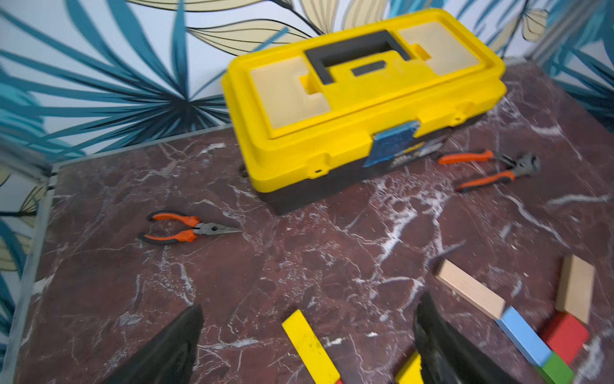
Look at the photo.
Q: Looking at the picture, what's the actual width of the light-blue block at (516,328), in centimetres? Digits only.
A: 3.2
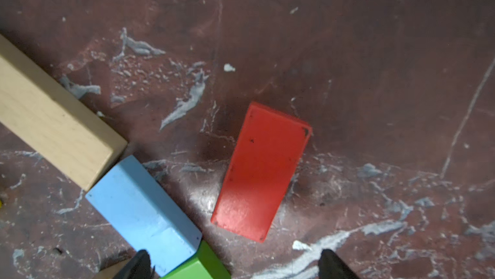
Q: Looking at the picture, what's the actual width of the red block at (274,136), in centimetres? Digits only.
A: 2.9
